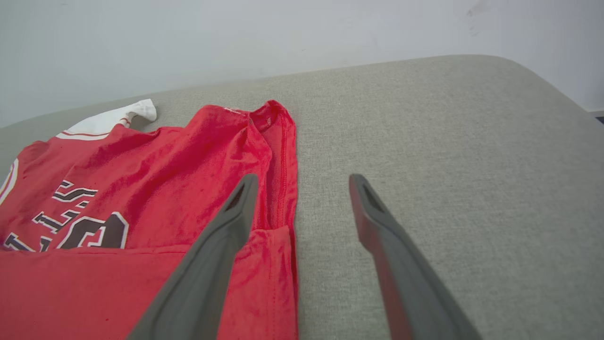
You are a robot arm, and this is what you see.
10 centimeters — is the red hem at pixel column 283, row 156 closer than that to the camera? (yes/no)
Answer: No.
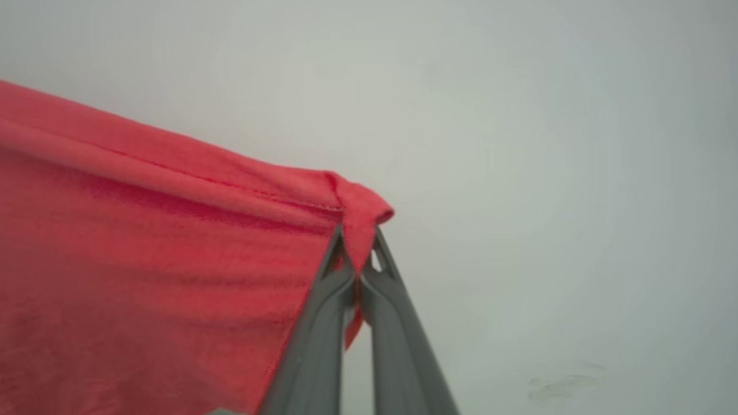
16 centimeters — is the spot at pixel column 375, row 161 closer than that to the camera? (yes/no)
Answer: No.
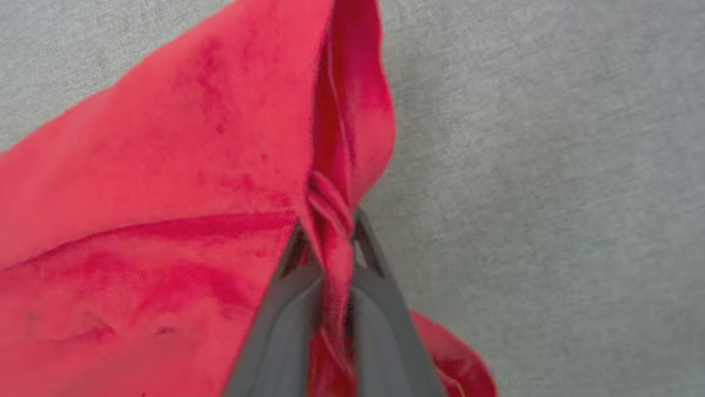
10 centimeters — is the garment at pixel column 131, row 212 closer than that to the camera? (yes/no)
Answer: No.
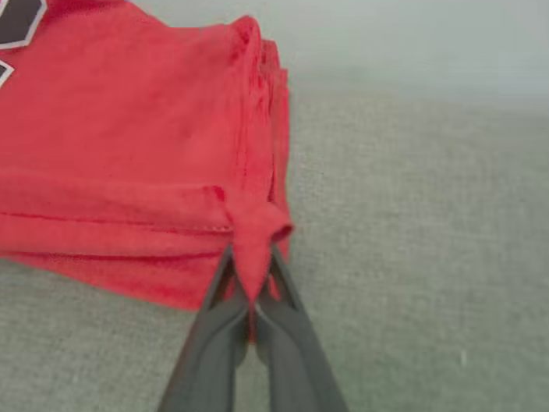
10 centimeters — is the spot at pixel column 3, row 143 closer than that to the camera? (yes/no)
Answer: No.
